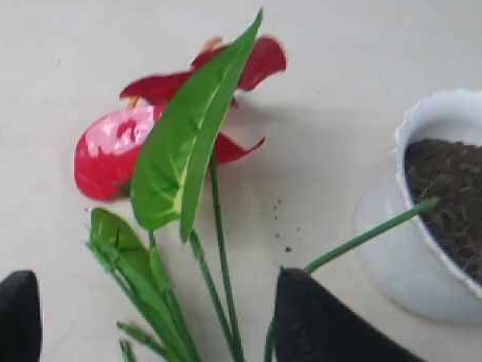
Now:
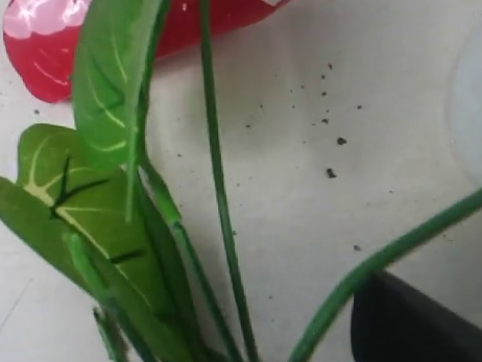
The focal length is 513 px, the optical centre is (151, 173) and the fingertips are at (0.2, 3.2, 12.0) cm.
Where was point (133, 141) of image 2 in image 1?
[179, 209]
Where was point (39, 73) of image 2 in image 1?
[94, 181]
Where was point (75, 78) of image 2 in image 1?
[135, 175]
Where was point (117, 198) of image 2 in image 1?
[146, 260]
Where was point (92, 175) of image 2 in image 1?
[132, 242]
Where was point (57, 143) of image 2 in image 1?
[111, 220]
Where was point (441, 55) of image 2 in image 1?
[348, 202]
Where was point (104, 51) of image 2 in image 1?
[161, 158]
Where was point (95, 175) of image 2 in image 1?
[134, 243]
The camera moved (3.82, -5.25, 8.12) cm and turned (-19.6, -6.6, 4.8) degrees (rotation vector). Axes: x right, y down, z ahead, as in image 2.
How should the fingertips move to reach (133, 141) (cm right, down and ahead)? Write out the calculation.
In image 1: (179, 209)
Lens distortion: small
Corrected for the turn = (179, 209) rotated by (19.6, 6.6, -4.8) degrees = (237, 24)
Parallax in y = 24 - 141 = -117 px
Pixels from centre = 24 - 173 = -149 px
Depth = (focal length * move down - pixels from centre * move ahead) / parallax = (513 * (-5.25) - (-149) * 8.12) / (-117) = (-2693.25 - (-1209.88)) / (-117) = -1483.37 / (-117) = 12.7 cm
Right of the camera = (x - centre x) * depth / focal length = (133 - 151) * 12.7 / 513 = -0.4 cm
Down from the camera = (y - centre y) * depth / focal length = (141 - 173) * 12.7 / 513 = -0.8 cm
Offset = (right, down, depth) - fingertips = (-0.4, -0.8, 12.7) - (0.2, 3.2, 12.0) = (-0.6, -4.0, 0.7) cm
Would the fingertips close on that exact spot? no
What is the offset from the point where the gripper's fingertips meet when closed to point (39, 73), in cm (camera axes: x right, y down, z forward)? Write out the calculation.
In image 1: (94, 181)
Lens distortion: small
Corrected for the turn = (94, 181) rotated by (19.6, 6.6, -4.8) degrees = (146, 2)
Parallax in x = 146 - 39 = 107 px
Pixels from centre = 146 - 151 = -5 px
Depth = (focal length * move right - pixels from centre * move ahead) / parallax = (513 * 3.82 - (-5) * 8.12) / 107 = (1959.66 - (-40.6)) / 107 = 2000.26 / 107 = 18.7 cm
Right of the camera = (x - centre x) * depth / focal length = (39 - 151) * 18.7 / 513 = -4.1 cm
Down from the camera = (y - centre y) * depth / focal length = (73 - 173) * 18.7 / 513 = -3.6 cm
Offset = (right, down, depth) - fingertips = (-4.1, -3.6, 18.7) - (0.2, 3.2, 12.0) = (-4.3, -6.8, 6.7) cm
Would the fingertips close on that exact spot? no
